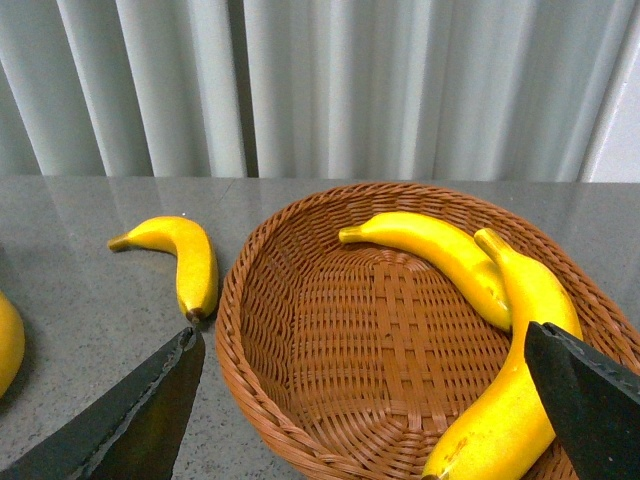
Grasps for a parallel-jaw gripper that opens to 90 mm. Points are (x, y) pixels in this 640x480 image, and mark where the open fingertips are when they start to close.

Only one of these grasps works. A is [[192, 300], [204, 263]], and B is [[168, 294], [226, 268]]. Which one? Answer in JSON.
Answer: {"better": "B", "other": "too_narrow"}

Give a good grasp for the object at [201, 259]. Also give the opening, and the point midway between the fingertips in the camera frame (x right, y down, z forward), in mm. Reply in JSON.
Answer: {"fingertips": [[167, 270], [219, 248]], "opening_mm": 60, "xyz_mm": [-132, 15, 414]}

